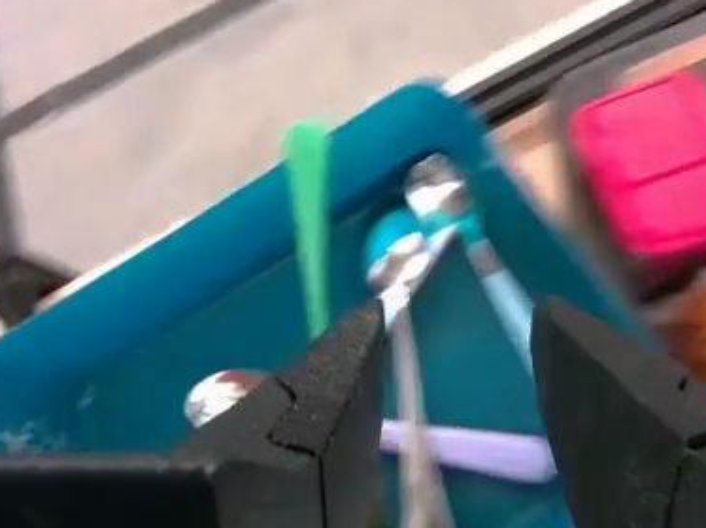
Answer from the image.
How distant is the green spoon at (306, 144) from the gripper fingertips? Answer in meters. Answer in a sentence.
The straight-line distance between the gripper tips and the green spoon at (306, 144) is 0.171m.
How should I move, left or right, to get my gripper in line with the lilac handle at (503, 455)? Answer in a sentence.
Relative to the end effector, the lilac handle at (503, 455) falls on the right.
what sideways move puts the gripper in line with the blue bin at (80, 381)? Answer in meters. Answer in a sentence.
The lateral move that lines the hand up with the blue bin at (80, 381) is 0.175m to the left.
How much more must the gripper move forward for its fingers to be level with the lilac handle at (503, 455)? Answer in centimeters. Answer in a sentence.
The fingertips would draw level with the lilac handle at (503, 455) after a forward move of 11.5cm.
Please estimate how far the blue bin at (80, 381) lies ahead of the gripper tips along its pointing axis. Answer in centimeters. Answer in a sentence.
Only counting the approach direction, the blue bin at (80, 381) is forward of the fingertip plane by 16.6cm.
